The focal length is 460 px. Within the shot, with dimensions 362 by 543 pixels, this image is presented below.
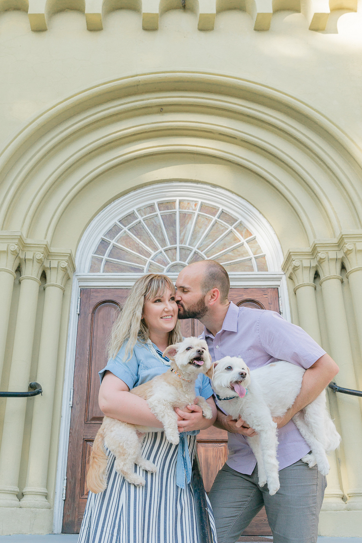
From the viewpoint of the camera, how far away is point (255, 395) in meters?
2.53

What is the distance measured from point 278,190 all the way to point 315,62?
69.5 inches

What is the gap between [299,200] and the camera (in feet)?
18.5

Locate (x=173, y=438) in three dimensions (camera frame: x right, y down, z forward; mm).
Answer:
(-37, 823, 2273)

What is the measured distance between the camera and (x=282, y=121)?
18.8 feet

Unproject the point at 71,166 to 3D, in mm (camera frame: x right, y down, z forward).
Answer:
(-1354, -1292, 5695)

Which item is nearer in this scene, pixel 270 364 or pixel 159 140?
pixel 270 364

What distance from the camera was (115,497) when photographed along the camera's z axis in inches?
89.7

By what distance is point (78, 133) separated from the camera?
5.76 m

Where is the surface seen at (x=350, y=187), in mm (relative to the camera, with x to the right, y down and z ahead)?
(1970, -981, 5367)

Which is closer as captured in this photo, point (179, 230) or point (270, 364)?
point (270, 364)

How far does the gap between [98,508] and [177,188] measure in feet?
14.6

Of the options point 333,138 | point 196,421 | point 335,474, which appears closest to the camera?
point 196,421

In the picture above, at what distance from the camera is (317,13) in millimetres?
5961

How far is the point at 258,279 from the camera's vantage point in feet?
18.3

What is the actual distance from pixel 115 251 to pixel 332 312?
2691mm

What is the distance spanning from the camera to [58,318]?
5.08 m

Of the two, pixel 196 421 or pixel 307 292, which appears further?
pixel 307 292

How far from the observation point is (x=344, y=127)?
551 centimetres

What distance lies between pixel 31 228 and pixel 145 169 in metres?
1.68

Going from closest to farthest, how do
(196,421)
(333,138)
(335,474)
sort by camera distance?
1. (196,421)
2. (335,474)
3. (333,138)

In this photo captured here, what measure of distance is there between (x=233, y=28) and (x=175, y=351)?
5196 millimetres

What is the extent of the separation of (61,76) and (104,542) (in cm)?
535
